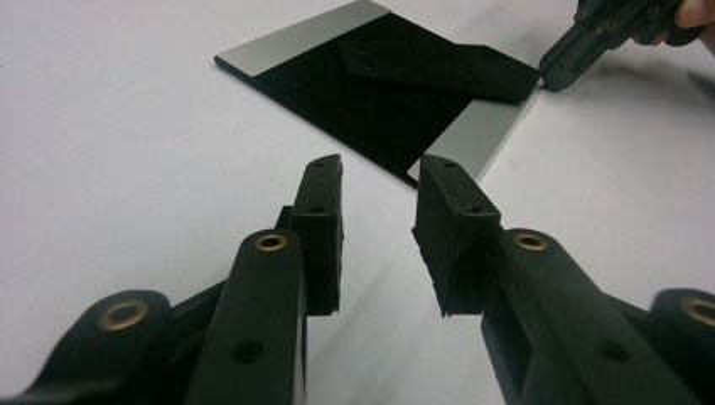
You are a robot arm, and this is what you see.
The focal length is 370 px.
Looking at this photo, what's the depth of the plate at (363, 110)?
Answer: Approx. 206 mm.
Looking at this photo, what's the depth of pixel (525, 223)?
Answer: Approx. 177 mm.
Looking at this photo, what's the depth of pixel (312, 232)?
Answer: Approx. 79 mm.
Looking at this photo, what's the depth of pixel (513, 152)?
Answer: Approx. 214 mm.
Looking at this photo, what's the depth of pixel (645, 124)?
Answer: Approx. 273 mm.
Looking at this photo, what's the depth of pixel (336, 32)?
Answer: Approx. 262 mm.
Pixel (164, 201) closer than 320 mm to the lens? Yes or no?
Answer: Yes.
